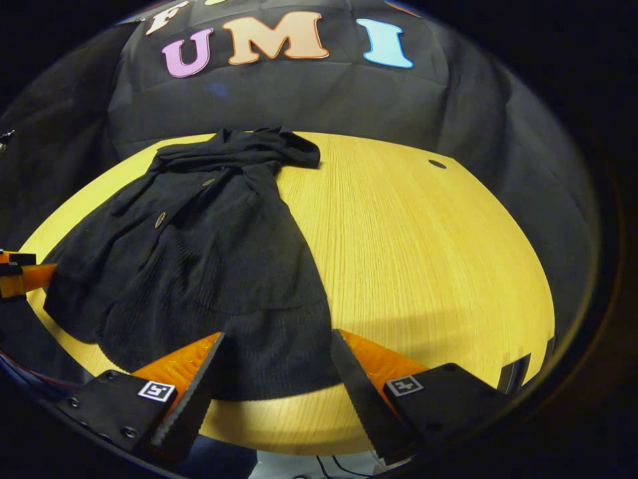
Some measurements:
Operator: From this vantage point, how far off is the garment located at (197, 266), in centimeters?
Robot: 16.1
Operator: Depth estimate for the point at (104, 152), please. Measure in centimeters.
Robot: 63.2
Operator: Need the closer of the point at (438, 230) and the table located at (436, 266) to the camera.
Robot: table located at (436, 266)
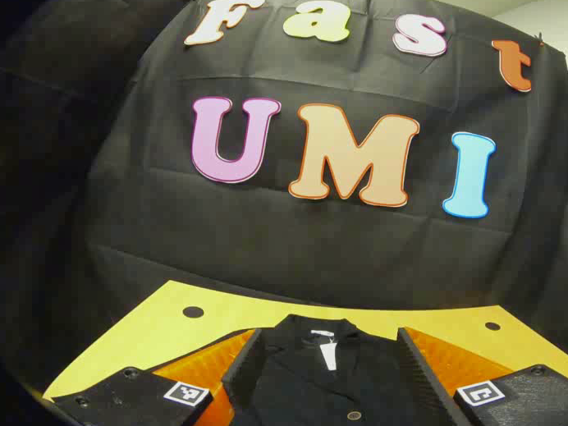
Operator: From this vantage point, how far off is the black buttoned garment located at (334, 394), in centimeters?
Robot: 34.2
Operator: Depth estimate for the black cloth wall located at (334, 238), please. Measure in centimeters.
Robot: 70.9
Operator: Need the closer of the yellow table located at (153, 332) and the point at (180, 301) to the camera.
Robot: yellow table located at (153, 332)
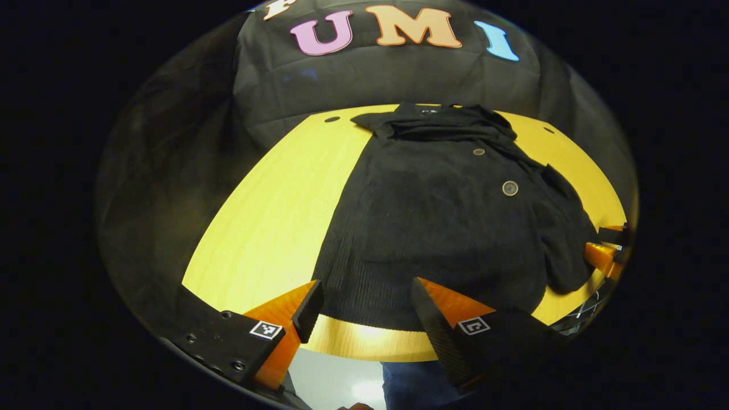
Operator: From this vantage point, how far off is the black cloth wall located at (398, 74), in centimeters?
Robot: 51.7
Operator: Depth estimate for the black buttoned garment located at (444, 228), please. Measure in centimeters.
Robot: 17.6
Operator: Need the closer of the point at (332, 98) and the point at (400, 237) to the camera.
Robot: point at (400, 237)
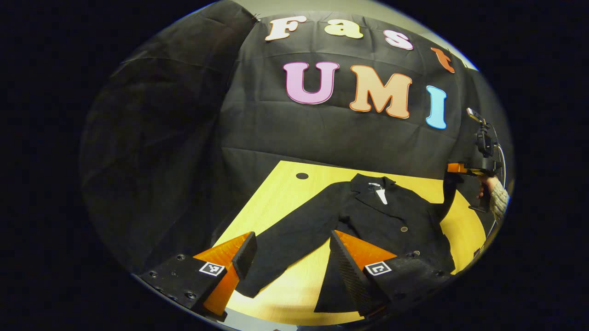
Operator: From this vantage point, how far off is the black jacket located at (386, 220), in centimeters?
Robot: 36.1
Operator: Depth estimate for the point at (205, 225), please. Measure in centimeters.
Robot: 64.2
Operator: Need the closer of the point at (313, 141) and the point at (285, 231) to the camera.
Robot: point at (285, 231)
